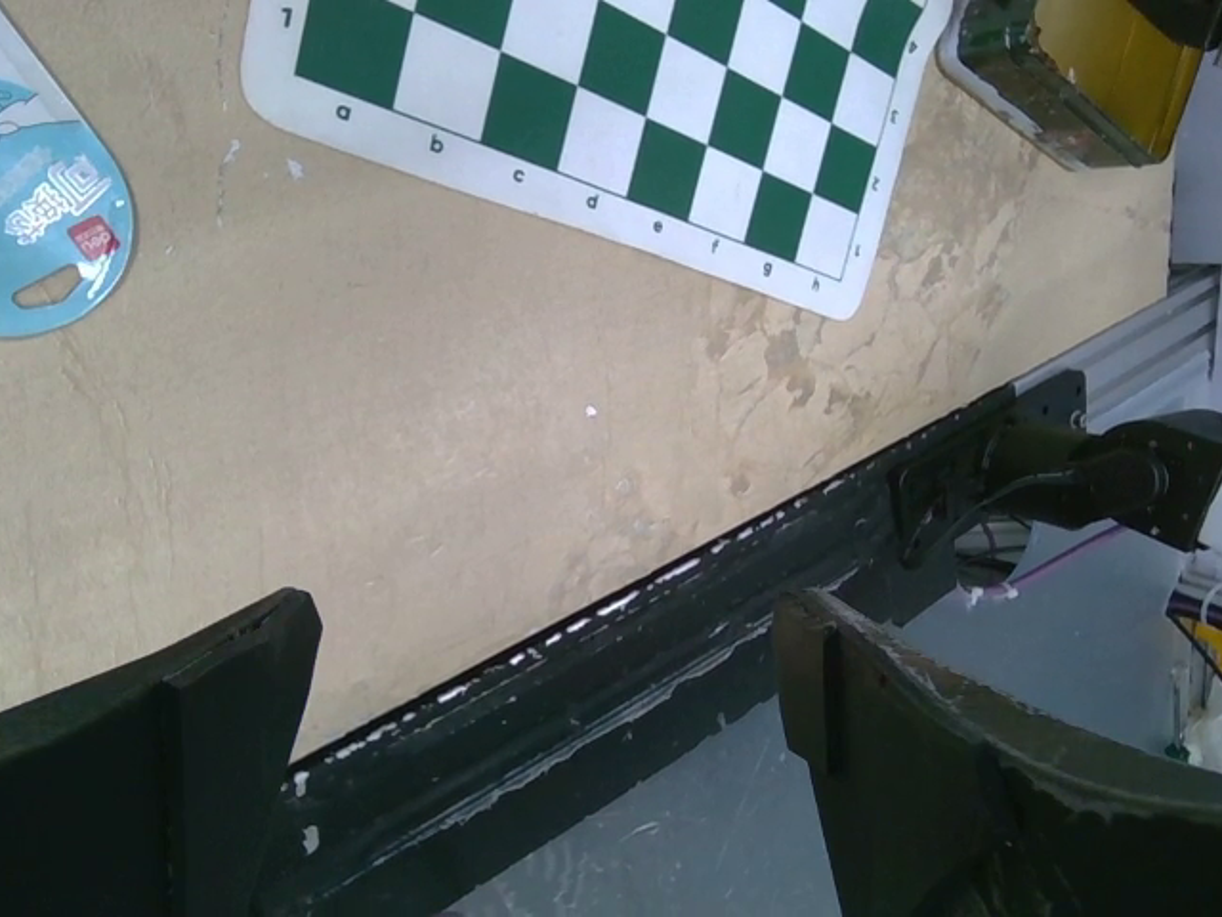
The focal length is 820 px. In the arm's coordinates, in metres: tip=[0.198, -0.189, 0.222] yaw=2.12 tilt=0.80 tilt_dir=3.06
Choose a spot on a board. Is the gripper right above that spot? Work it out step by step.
Board: at (684, 125)
Where the gripper would land: (299, 429)
Gap right in the image ≈ 0.181 m
Gap up in the image ≈ 0.131 m
Image right, in the arm's axes = (cos(yaw), sin(yaw)) = (cos(2.12), sin(2.12)) = (-0.522, 0.853)
Image up, in the arm's axes = (-sin(yaw), cos(yaw)) = (-0.853, -0.522)
Move = gap right × image right + gap up × image up = 0.181 × (-0.522, 0.853) + 0.131 × (-0.853, -0.522) = (-0.206, 0.086) m
Target = tip + move = (0.198, -0.189) + (-0.206, 0.086) = (-0.008, -0.103) m
Distance to move = √((-0.206)² + 0.086²) = 0.223 m
Lined up (within 0.02 m)? 0.223 ≥ 0.02, so no
